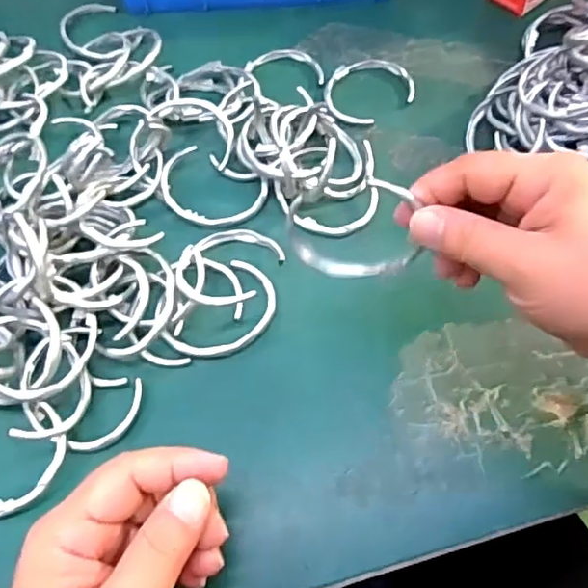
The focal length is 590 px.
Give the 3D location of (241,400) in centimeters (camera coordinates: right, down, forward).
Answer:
(-2.8, 5.6, 32.7)

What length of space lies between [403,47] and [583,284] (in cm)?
28.5

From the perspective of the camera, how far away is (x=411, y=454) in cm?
31.3

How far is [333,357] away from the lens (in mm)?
337

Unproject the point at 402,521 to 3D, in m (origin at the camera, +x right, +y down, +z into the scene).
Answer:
(0.052, 0.108, 0.298)

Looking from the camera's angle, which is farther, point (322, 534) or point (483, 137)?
point (483, 137)

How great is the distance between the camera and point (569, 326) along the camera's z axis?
23.2 centimetres

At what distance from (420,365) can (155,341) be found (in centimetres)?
14.5

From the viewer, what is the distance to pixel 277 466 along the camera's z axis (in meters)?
0.314

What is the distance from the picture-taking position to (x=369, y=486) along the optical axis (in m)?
0.307

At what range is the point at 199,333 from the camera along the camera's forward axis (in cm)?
33.4

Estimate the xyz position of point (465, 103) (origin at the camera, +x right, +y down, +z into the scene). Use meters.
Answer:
(0.123, -0.137, 0.415)

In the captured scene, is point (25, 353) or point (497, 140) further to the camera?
point (497, 140)

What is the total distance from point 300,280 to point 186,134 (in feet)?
0.453

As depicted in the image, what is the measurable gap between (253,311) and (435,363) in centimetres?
10.4

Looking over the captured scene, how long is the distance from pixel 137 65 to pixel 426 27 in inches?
8.93

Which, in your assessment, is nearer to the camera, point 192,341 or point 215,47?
point 192,341

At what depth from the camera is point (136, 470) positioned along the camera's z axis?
0.795 feet

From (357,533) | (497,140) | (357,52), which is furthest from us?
(357,52)

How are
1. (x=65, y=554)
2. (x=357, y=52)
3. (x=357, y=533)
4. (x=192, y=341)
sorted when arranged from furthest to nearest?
(x=357, y=52) > (x=192, y=341) > (x=357, y=533) > (x=65, y=554)

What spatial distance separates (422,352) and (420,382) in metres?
0.017

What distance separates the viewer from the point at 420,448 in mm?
313

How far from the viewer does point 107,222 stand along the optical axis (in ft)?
1.182
